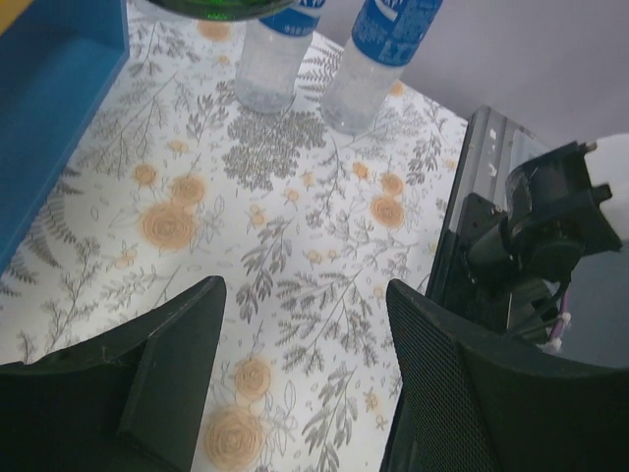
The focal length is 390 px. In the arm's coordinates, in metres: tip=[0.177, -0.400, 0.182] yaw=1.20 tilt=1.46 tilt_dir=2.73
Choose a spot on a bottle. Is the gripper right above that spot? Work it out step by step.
Bottle: pixel (389, 29)
Where the gripper would land: (231, 379)
Gap right in the picture ~ 0.087 m
Gap up in the picture ~ 0.278 m
Picture right, in the arm's axes = (cos(yaw), sin(yaw)) = (cos(1.20), sin(1.20)) = (0.362, 0.932)
Picture up, in the arm's axes = (-sin(yaw), cos(yaw)) = (-0.932, 0.362)
Move = gap right * picture right + gap up * picture up = 0.087 * (0.362, 0.932) + 0.278 * (-0.932, 0.362) = (-0.228, 0.182) m
Target = tip + move = (0.177, -0.400) + (-0.228, 0.182) = (-0.051, -0.218) m
Length of the move = sqrt((-0.228)**2 + 0.182**2) = 0.292 m
Lined up (within 0.02 m)? 0.292 >= 0.02, so no
